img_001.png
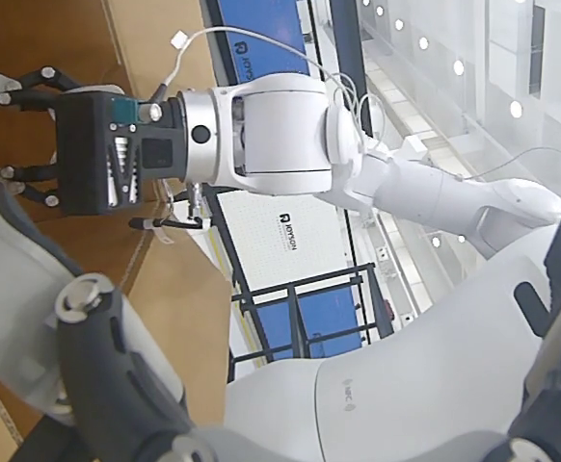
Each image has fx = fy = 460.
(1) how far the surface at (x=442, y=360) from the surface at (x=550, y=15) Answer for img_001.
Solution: 6407 mm
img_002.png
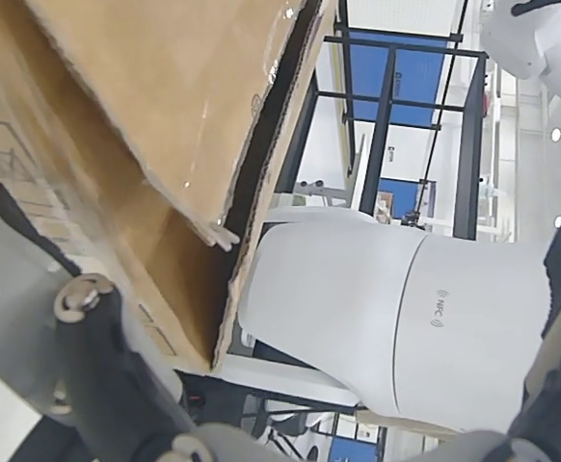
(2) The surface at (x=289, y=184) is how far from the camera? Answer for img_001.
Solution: 382 mm
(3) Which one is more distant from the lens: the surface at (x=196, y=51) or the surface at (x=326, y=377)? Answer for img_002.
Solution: the surface at (x=326, y=377)
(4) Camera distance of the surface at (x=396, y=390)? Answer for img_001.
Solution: 518 mm
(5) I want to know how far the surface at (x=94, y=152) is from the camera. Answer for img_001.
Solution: 260 mm
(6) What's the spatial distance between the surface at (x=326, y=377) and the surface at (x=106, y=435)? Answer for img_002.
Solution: 505 mm
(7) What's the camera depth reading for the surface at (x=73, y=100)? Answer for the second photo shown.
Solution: 102 mm
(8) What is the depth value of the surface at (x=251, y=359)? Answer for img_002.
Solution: 601 mm
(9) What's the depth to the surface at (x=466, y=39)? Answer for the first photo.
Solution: 6762 mm
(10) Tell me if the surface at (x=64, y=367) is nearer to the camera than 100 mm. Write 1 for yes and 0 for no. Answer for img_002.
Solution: 1
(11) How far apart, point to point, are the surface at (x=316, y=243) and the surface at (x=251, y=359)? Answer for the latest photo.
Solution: 165 mm
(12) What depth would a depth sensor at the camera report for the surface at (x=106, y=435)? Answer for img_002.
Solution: 71 mm
